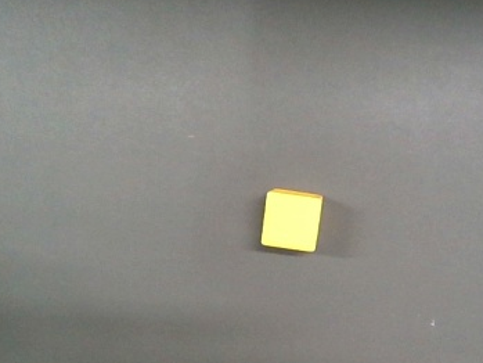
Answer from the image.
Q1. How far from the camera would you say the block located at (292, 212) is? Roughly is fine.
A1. 50 cm

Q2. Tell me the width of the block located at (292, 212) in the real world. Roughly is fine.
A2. 5 cm

